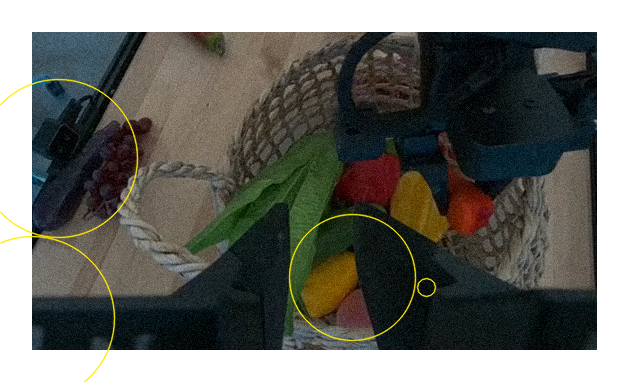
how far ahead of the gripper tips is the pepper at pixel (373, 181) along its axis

25.9 cm

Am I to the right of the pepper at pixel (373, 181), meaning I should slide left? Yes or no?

No

